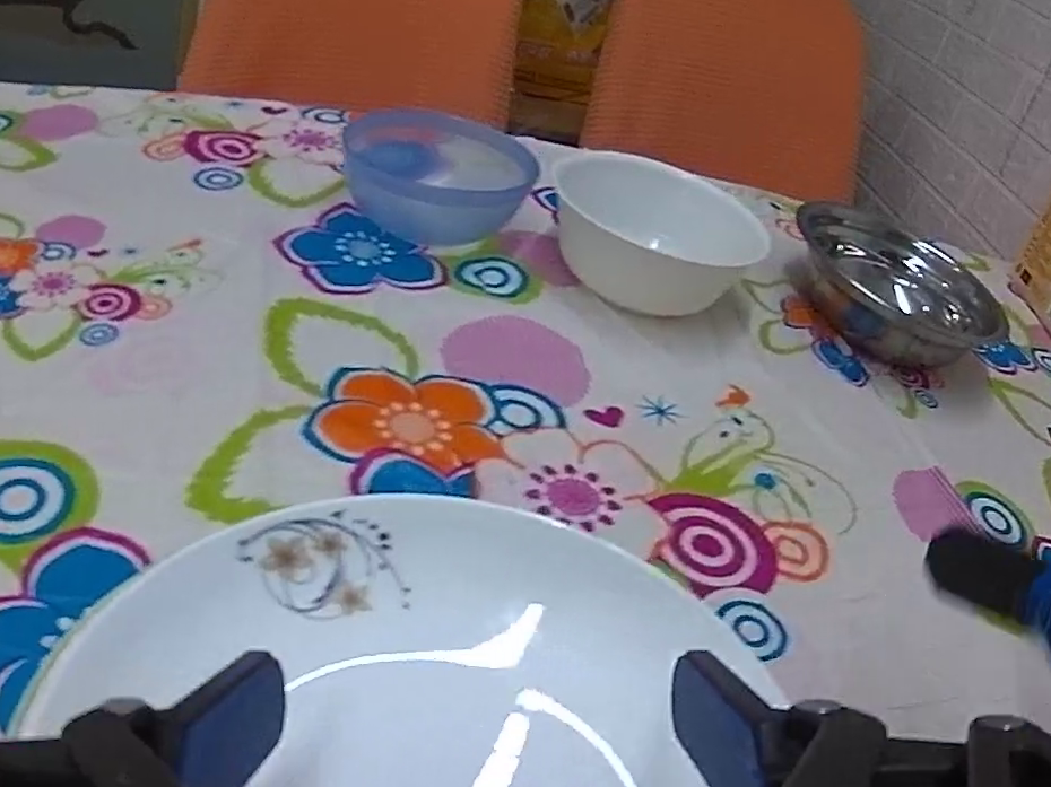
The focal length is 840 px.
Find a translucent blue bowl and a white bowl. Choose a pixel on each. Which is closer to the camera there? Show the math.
Translucent blue bowl: pixel (416, 151), depth ≈ 43.3 cm
White bowl: pixel (623, 243), depth ≈ 35.9 cm
Comparison: 35.9 < 43.3
Answer: white bowl
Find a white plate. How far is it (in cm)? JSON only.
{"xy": [478, 661], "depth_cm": 22.3}
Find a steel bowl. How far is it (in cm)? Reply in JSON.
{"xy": [905, 273], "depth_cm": 47.1}
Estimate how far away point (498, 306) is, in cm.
37.6
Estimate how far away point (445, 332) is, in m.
0.354
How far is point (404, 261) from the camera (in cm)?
38.9
